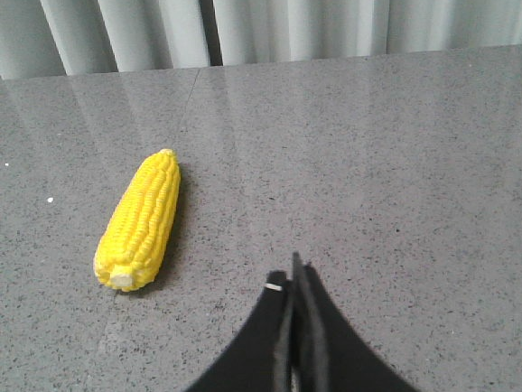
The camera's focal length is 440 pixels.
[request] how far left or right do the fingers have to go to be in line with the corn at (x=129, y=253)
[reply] Left 12.1cm
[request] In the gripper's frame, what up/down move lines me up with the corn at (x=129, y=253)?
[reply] Down 9.6cm
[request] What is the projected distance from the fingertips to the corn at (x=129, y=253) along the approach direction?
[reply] 19.4cm
